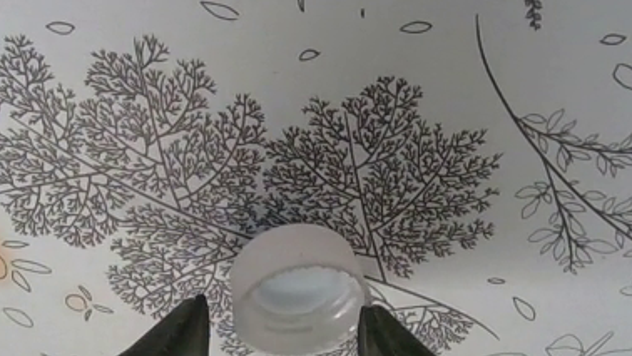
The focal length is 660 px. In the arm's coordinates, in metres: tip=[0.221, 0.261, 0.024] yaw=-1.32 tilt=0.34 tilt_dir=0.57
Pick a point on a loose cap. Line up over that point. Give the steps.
Loose cap: at (298, 286)
Going straight down, the gripper lands at: (284, 298)
Error right in the image ≈ 0.002 m
Error up in the image ≈ 0.001 m
Image right, in the arm's axes = (cos(yaw), sin(yaw)) = (cos(-1.32), sin(-1.32)) = (0.248, -0.969)
Image up, in the arm's axes = (-sin(yaw), cos(yaw)) = (0.969, 0.248)
Move = error right × image right + error up × image up = 0.002 × (0.248, -0.969) + 0.001 × (0.969, 0.248) = (0.001, -0.002) m
New position = tip + move = (0.221, 0.261) + (0.001, -0.002) = (0.222, 0.259) m
Length of the move = √(0.001² + (-0.002)²) = 0.002 m
Already lined up (within 0.02 m)? 0.002 < 0.02, so yes
